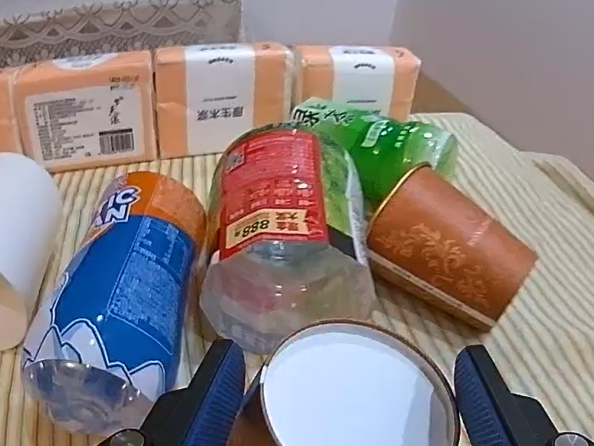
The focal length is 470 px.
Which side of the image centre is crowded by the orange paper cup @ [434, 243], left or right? right
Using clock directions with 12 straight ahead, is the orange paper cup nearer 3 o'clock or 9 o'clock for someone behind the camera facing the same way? 3 o'clock
